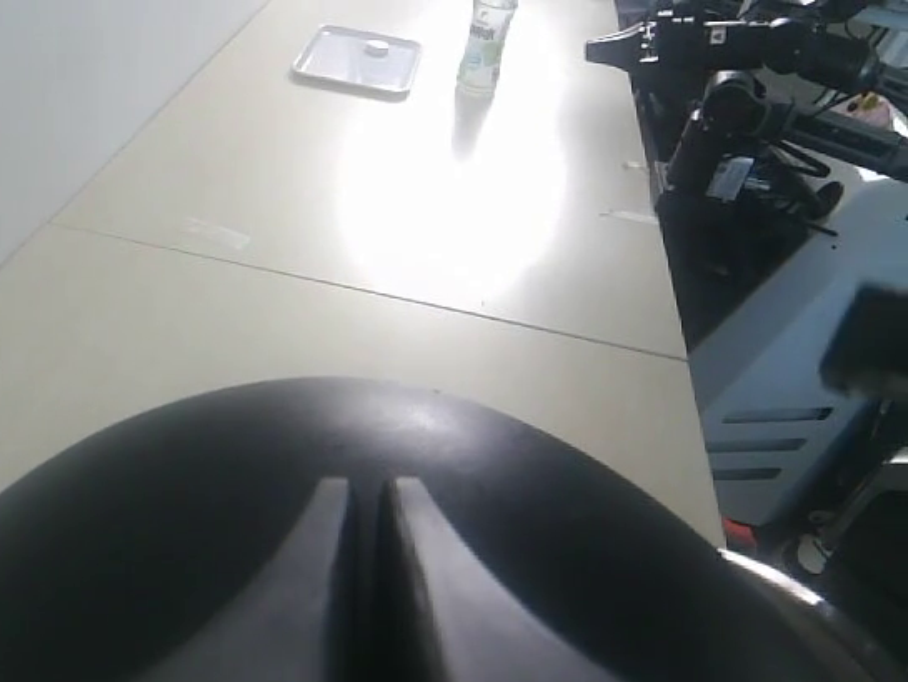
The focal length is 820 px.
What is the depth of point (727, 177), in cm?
100.3
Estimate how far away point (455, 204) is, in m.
0.968
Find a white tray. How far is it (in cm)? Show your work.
Position in the image: (357, 60)
Endpoints: (302, 51), (415, 73)
Size in the image = √((415 − 302)² + (73 − 51)²) = 115 px
Real size ≈ 17.7 cm
Distance = focal length × real size / size in the image = 820 × 17.7 / 115 = 126.2 cm
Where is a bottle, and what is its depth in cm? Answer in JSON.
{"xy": [482, 44], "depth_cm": 120.1}
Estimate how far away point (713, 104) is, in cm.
95.9
